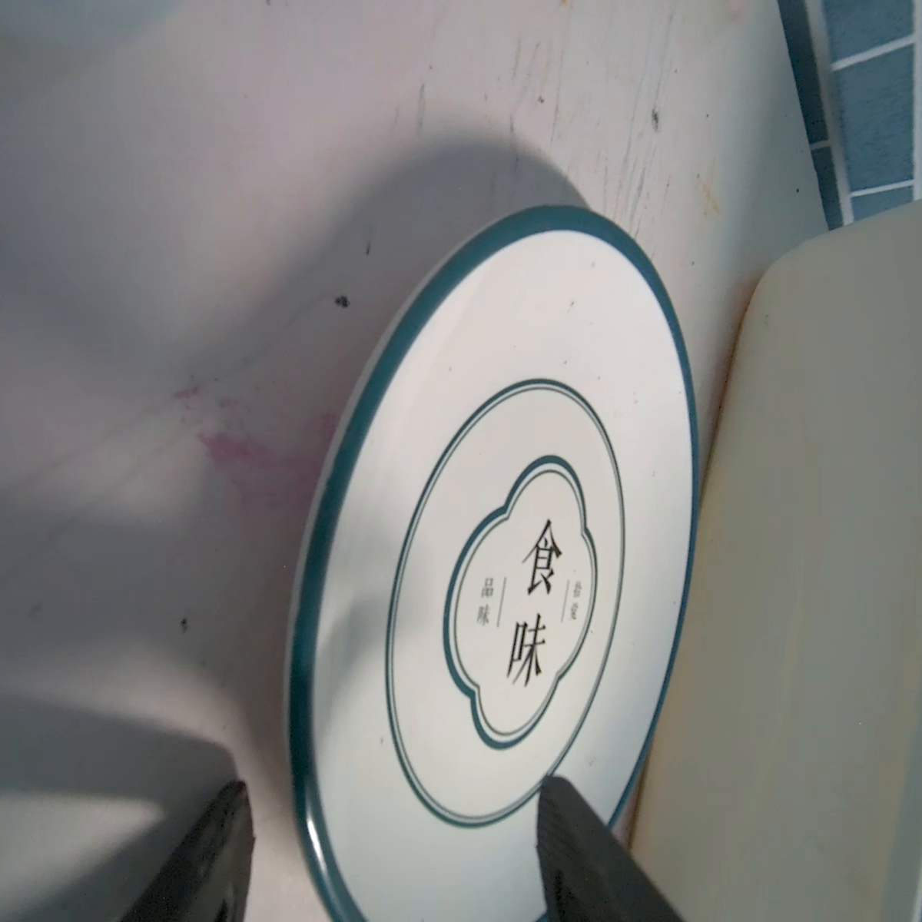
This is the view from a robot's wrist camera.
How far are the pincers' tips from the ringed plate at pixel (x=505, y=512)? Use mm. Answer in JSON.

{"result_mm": 74}

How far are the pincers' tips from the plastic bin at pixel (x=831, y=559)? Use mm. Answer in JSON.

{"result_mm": 209}

